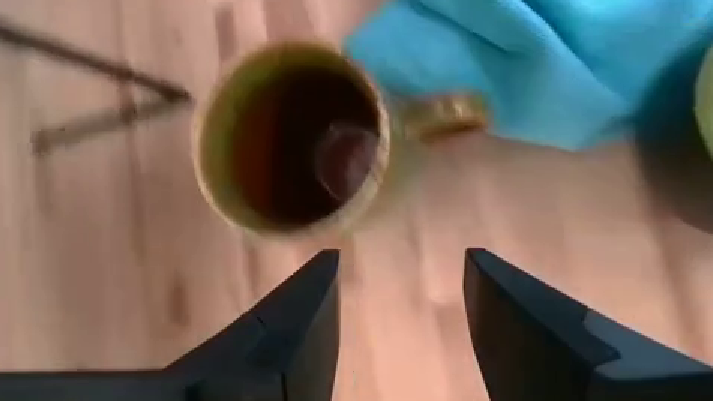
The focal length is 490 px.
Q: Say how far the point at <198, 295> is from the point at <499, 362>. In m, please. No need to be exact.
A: 0.33 m.
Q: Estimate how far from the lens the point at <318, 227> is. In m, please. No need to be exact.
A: 0.23 m.
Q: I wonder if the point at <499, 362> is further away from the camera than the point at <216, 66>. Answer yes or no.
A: No.
